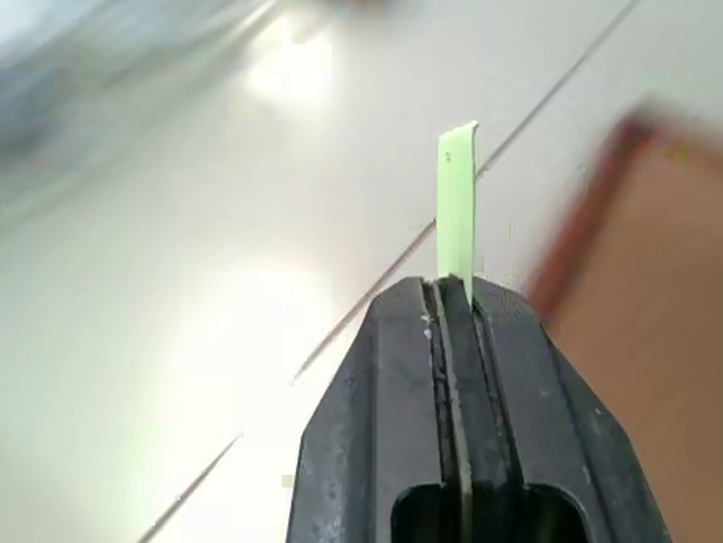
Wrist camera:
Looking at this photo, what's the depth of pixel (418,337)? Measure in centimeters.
7.4 cm
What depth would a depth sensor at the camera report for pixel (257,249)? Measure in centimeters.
32.1 cm
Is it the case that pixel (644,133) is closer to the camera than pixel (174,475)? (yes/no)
no
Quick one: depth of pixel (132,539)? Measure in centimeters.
23.9 cm
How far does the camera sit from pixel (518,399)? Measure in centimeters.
6.6 cm
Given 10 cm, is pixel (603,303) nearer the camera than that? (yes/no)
no
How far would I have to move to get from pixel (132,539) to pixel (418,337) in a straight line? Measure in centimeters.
21.1 cm
